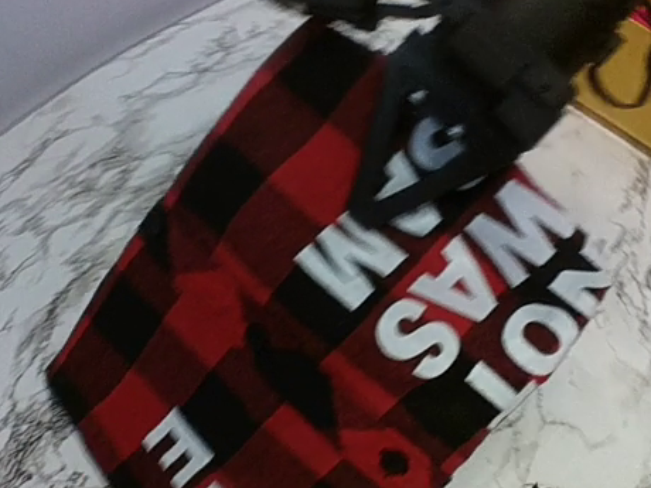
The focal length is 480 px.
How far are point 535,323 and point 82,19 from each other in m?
0.506

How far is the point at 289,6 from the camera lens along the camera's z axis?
210 millimetres

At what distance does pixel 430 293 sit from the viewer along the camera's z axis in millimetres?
209

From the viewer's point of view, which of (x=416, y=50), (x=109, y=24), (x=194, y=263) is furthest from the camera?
(x=109, y=24)

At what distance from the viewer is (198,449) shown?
0.217 meters

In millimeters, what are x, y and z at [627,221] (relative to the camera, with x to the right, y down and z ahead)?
(249, -23, 341)

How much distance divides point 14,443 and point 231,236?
0.205 meters

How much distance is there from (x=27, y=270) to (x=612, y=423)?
430 mm

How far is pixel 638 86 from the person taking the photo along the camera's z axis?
0.346m

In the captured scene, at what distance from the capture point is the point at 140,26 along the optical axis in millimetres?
492

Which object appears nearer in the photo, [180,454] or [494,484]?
[180,454]

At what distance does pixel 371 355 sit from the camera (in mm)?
210

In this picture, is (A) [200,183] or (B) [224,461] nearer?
(B) [224,461]

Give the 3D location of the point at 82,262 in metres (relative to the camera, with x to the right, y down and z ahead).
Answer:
(-0.179, 0.011, 0.322)

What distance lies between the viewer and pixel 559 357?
197mm

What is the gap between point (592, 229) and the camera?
0.335 meters

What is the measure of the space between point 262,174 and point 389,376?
0.112 metres

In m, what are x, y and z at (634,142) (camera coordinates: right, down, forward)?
(0.299, -0.104, 0.391)

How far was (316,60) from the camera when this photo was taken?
0.226 metres

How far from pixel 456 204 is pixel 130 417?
0.200 meters

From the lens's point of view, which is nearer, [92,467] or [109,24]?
[92,467]

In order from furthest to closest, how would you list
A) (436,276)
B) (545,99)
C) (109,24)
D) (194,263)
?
(109,24) → (194,263) → (436,276) → (545,99)

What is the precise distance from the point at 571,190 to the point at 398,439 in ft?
0.872
